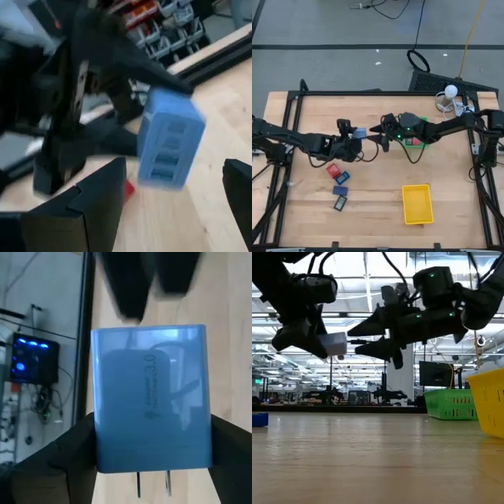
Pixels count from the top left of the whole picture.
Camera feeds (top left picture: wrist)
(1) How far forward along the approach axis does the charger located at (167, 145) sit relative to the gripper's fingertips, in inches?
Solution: 0.4
